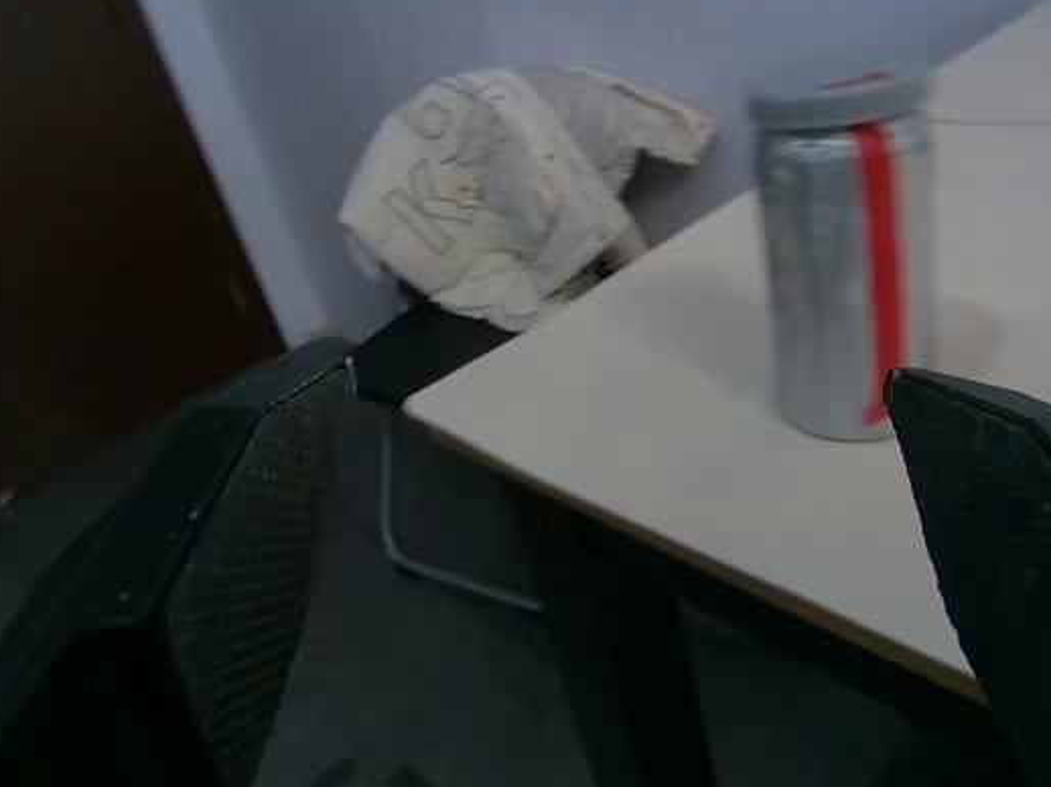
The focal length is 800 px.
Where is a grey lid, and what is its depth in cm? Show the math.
Location: (784, 104)
Opposite edges: (749, 103), (927, 95)
Span in pixels = sqrt((927 - 749)**2 + (103 - 95)**2) = 178 px
True span ~ 5.4 cm
Depth = focal length * true span / span in pixels = 800 * 5.4 / 178 = 24.3 cm
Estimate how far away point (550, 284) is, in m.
1.11
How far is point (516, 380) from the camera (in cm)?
38.2
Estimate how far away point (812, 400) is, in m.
0.29
